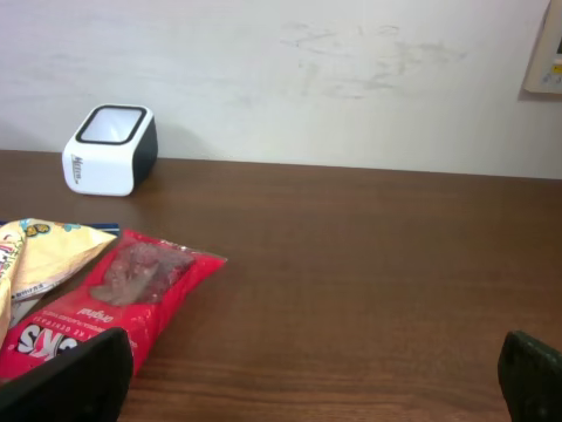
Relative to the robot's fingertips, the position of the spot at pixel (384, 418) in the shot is lower.
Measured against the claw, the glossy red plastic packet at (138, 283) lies left.
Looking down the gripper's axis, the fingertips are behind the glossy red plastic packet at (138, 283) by 19 centimetres.
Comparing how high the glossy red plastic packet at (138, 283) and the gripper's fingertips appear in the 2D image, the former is higher.
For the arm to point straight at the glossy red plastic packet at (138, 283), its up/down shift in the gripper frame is 11 centimetres down.
